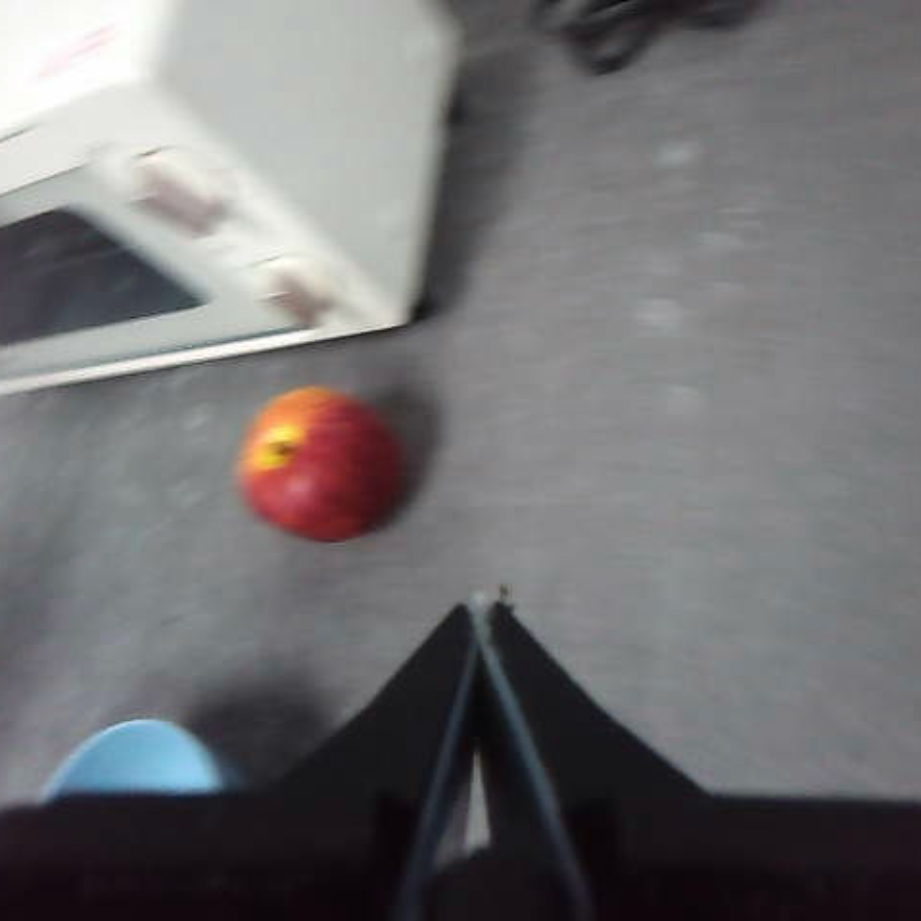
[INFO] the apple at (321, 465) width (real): 80 millimetres
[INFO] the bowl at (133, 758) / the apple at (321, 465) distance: 166 millimetres
